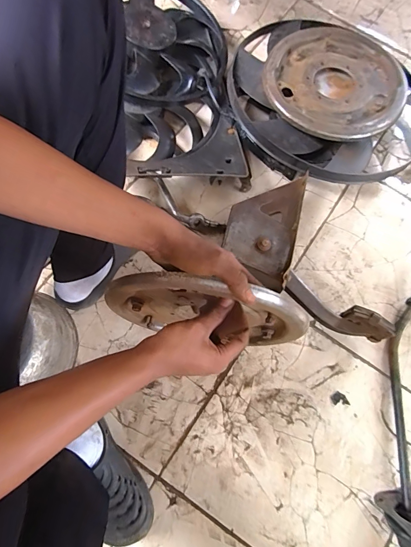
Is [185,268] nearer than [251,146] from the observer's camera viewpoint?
Yes

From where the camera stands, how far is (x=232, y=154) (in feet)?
2.435

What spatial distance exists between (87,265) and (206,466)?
41.2 centimetres

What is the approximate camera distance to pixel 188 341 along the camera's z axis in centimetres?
37.6

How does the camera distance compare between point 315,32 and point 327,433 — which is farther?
point 315,32

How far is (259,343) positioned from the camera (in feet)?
1.920

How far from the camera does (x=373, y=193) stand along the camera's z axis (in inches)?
30.97

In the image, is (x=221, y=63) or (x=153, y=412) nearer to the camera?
(x=153, y=412)

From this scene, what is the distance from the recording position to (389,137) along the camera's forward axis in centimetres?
82.5

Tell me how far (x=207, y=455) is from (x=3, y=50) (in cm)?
63.3

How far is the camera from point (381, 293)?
0.709 meters

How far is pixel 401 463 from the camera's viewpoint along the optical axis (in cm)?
59.7

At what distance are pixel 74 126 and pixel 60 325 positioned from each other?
13.41 inches

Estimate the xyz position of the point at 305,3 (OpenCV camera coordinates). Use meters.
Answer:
(0.262, -0.710, 0.943)

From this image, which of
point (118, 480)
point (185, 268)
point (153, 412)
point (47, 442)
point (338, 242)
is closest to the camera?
point (47, 442)

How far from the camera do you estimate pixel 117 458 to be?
527 millimetres

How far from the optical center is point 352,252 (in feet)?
2.415

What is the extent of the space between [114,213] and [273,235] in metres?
0.379

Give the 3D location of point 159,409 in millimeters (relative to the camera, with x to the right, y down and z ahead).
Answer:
(-85, 254, 603)

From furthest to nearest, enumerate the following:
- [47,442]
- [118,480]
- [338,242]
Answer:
1. [338,242]
2. [118,480]
3. [47,442]

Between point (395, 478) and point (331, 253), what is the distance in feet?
1.444

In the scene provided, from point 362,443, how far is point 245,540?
0.269 m

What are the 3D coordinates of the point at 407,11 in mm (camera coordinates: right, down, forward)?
(524, -679, 934)
